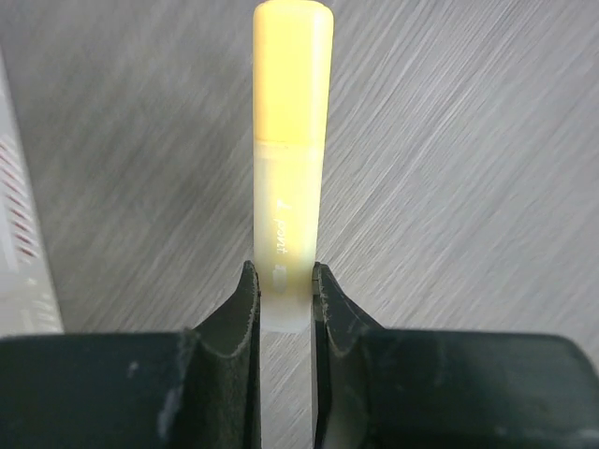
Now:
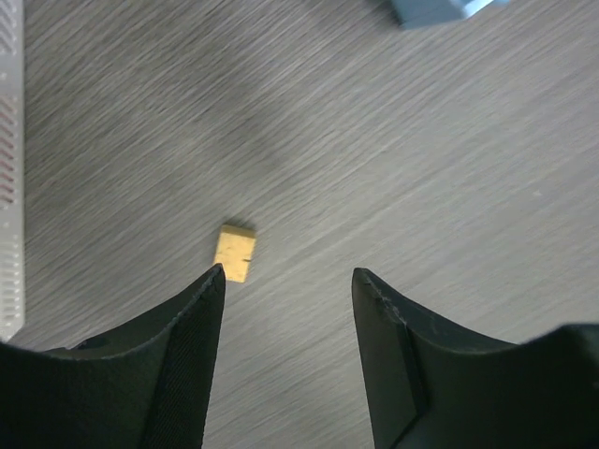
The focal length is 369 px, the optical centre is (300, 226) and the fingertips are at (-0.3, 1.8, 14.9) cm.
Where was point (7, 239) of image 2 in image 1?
[38, 299]
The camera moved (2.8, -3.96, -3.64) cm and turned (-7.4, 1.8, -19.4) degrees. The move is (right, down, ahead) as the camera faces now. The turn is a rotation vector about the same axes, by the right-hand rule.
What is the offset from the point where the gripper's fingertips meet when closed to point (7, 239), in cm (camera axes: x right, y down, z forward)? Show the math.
Same point in image 1: (38, 299)
Lens distortion: small
Without the rotation = (38, 299) rotated by (7.4, -1.8, 19.4) degrees = (19, 158)
Shift in y = 158 - 239 = -81 px
Pixels from centre = 158 - 226 = -68 px
Depth = (focal length * move down - pixels from centre * move ahead) / shift = (369 * (-3.96) - (-68) * (-3.64)) / (-81) = (-1461.24 - 247.52) / (-81) = -1708.76 / (-81) = 21.1 cm
Right of the camera ≈ -17.0 cm
Down from the camera ≈ 0.8 cm
From the fingertips = (right, down, depth) - fingertips = (-17.0, 0.8, 21.1) - (-0.3, 1.8, 14.9) = (-16.7, -1.0, 6.2) cm
Would closing now pinch that exact spot? no
